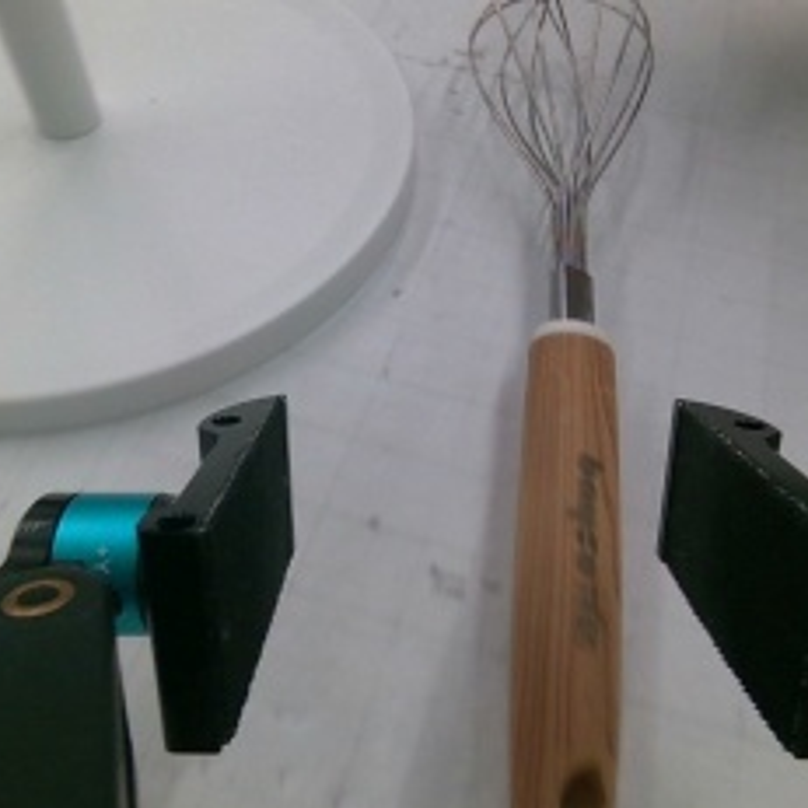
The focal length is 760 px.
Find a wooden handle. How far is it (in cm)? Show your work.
Position in the image: (568, 564)
Opposite edges: (515, 579), (616, 582)
Apparent size = sqrt((616 - 515)**2 + (582 - 579)**2) = 101 px
True size ~ 1.9 cm
Depth = focal length * true size / apparent size = 760 * 1.9 / 101 = 14.3 cm
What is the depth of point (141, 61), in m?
0.244
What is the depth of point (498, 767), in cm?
14.1
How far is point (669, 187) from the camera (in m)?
0.242
